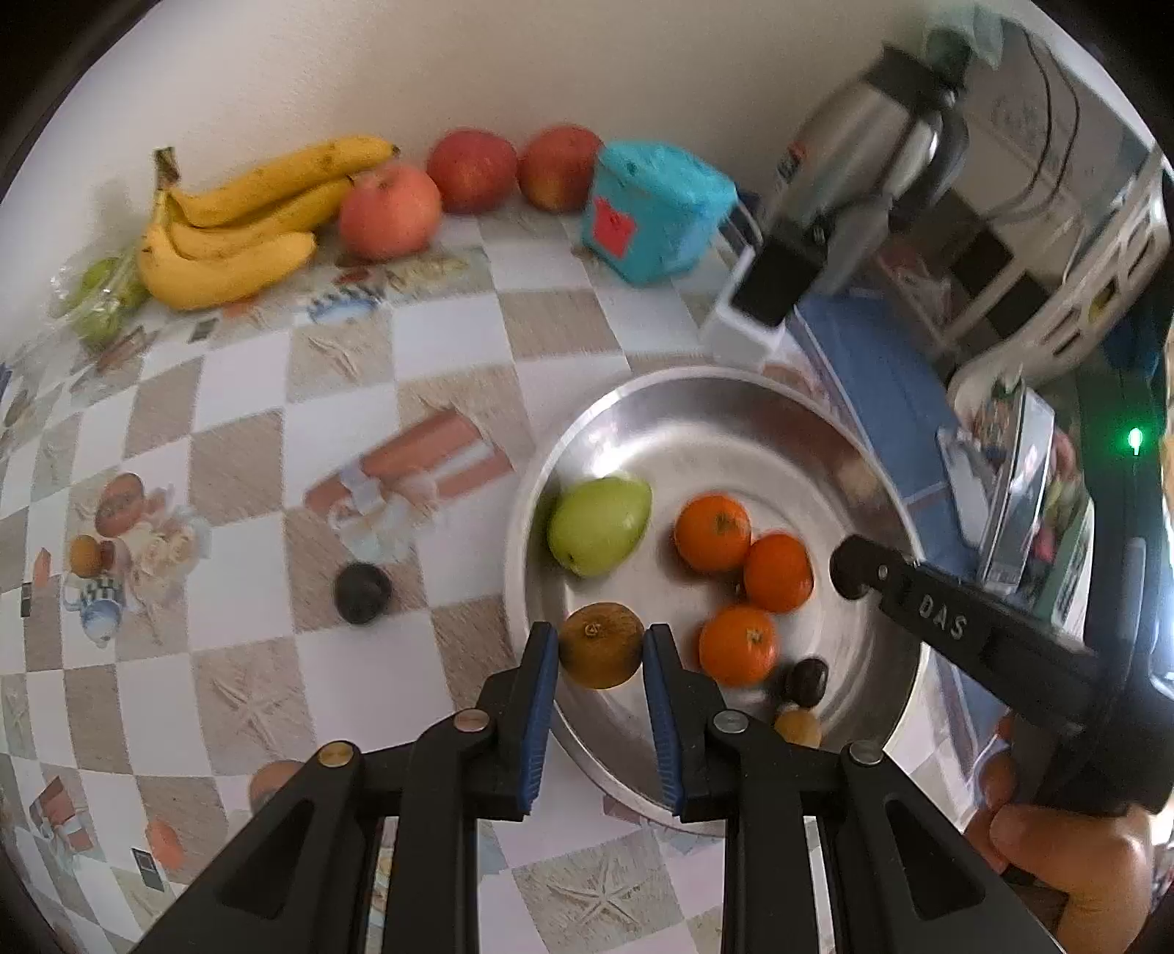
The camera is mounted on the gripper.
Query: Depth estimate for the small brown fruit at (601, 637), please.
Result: 12.3 centimeters
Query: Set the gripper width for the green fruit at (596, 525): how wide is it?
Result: 3.7 centimeters
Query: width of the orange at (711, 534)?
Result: 3.6 centimeters
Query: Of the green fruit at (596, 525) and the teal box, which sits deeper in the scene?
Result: the teal box
